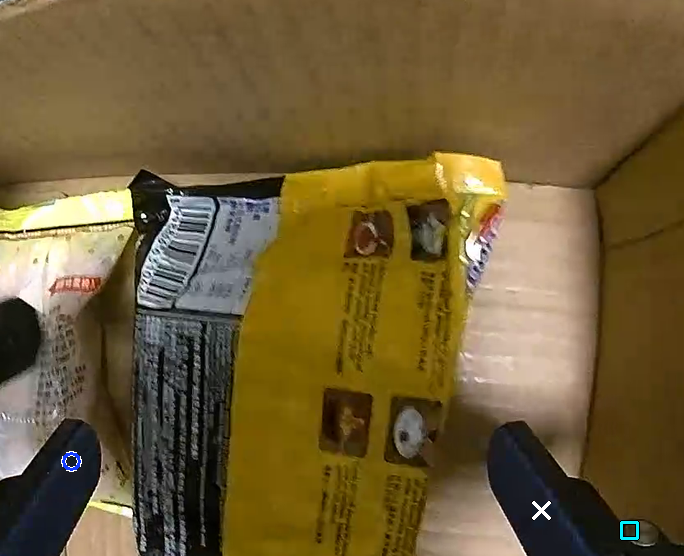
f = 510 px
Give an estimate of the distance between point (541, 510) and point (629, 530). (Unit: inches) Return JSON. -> {"value_in": 0.8}
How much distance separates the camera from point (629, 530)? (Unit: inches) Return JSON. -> {"value_in": 2.8}
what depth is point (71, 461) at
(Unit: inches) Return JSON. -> {"value_in": 3.5}
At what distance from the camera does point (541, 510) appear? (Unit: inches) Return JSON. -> {"value_in": 3.4}
